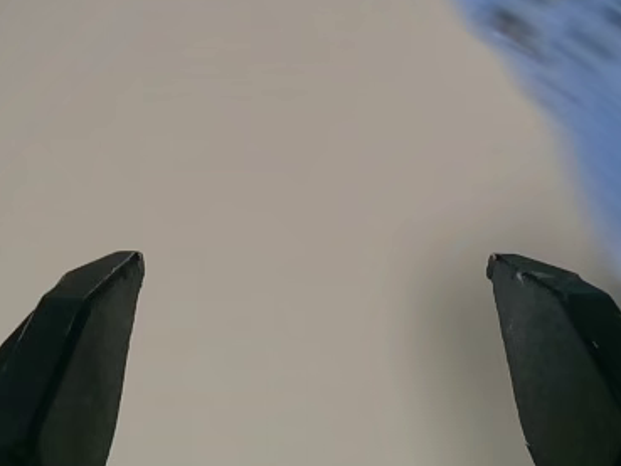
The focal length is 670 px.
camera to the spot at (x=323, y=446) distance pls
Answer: about 223 millimetres
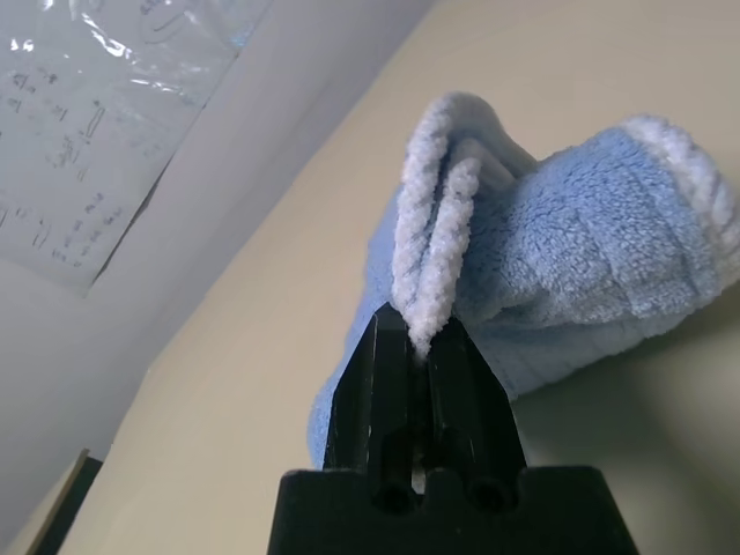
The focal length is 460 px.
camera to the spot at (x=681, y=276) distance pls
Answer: about 112 millimetres
